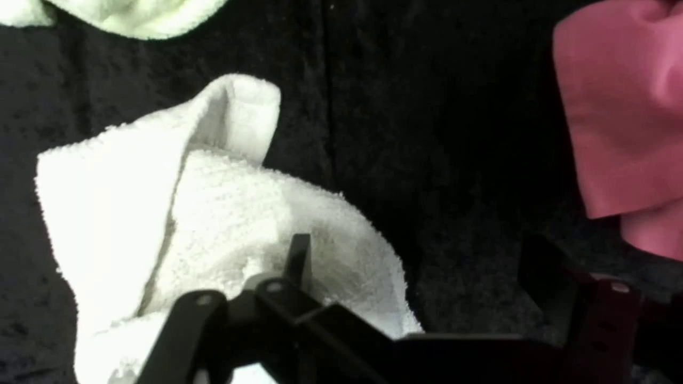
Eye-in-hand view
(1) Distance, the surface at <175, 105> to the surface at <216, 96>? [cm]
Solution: 3.3 cm
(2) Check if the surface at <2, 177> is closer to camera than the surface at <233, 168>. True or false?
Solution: false
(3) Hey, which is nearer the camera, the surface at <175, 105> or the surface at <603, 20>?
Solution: the surface at <603, 20>
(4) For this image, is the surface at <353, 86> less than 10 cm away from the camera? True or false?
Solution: false
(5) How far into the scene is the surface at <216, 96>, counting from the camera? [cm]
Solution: 17.5 cm
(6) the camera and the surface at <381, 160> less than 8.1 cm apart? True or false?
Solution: false
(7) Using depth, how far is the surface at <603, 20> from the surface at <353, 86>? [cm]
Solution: 9.8 cm
